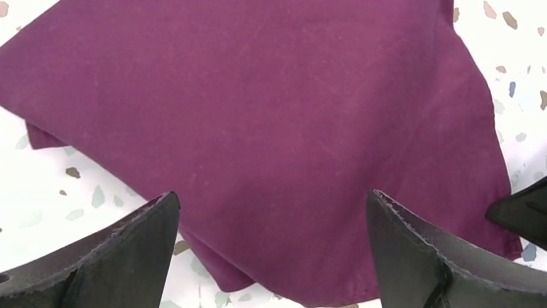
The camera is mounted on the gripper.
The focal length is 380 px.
For alignment with the cloth at (258, 72), the direction of travel is left.
Measured along the approach axis, the fingertips are short of the cloth at (258, 72) by 10.3 cm.
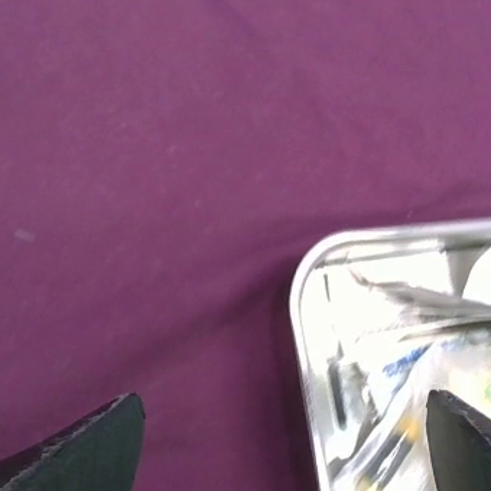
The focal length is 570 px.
For alignment with the cloth at (61, 172), the direction of travel is left.
Measured along the approach axis, the fingertips are short of the cloth at (61, 172) by 11.0 cm.
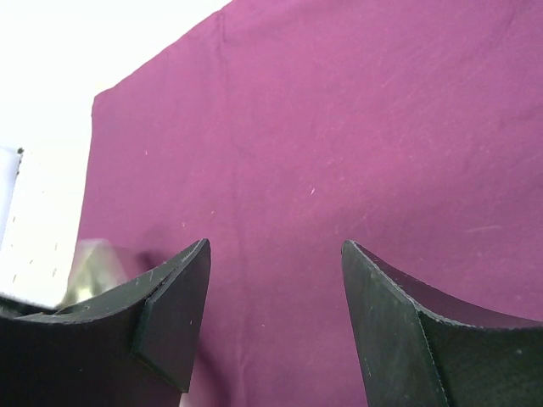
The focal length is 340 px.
For alignment with the cloth at (339, 127), the direction of travel is right.
Measured along the approach axis, the fingertips are short of the cloth at (339, 127) by 16.3 cm.
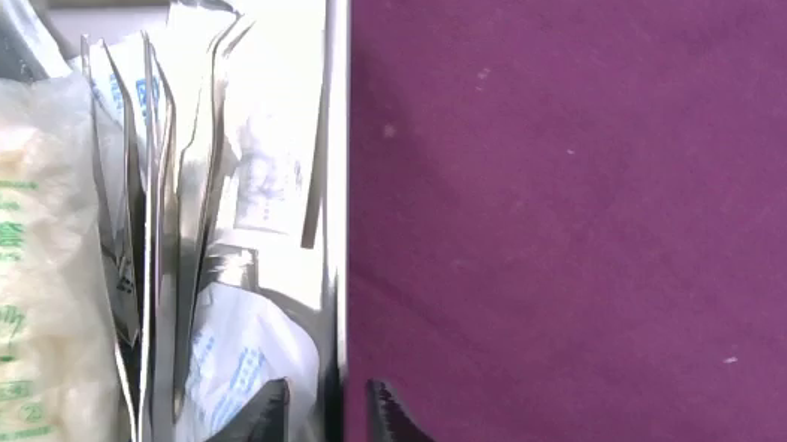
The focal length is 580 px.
For alignment with the cloth at (589, 203), the direction of travel is right.
Measured along the approach axis, the fingertips are short of the cloth at (589, 203) by 9.5 cm.
